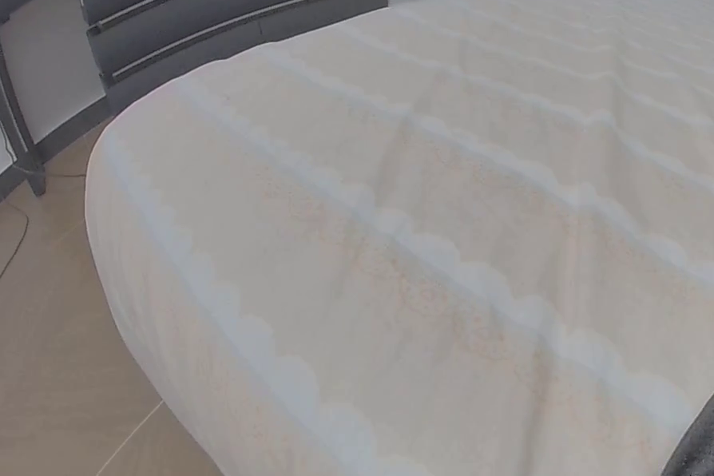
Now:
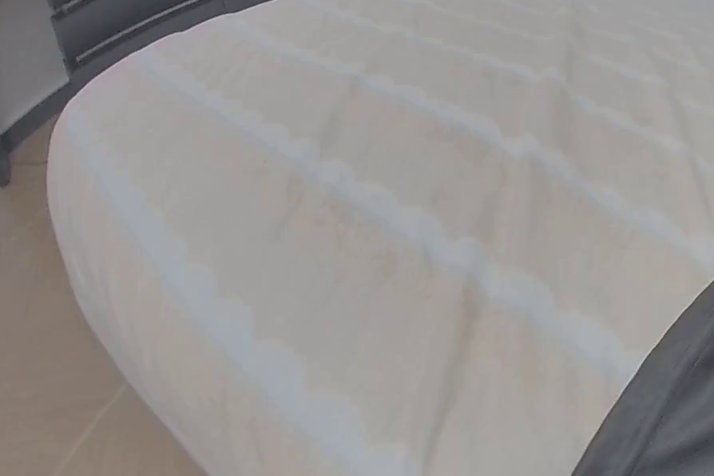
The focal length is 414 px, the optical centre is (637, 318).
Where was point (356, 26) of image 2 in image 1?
[402, 63]
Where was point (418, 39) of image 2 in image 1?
[466, 78]
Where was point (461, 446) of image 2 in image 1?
out of view
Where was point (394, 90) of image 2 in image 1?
[447, 133]
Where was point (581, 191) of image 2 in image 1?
[641, 243]
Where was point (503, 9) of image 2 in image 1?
[547, 46]
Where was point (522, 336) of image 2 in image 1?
[595, 401]
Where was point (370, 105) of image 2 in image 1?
[424, 150]
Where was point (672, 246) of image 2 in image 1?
out of view
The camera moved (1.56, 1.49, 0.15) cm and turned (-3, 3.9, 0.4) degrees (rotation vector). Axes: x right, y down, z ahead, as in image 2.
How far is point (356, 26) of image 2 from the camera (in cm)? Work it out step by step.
Match in image 1: (402, 63)
Lens distortion: too large to triangulate
Depth by eye: about 24.7 cm
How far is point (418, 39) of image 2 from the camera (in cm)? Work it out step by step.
Match in image 1: (466, 78)
Lens distortion: too large to triangulate
Depth by eye: about 25.0 cm
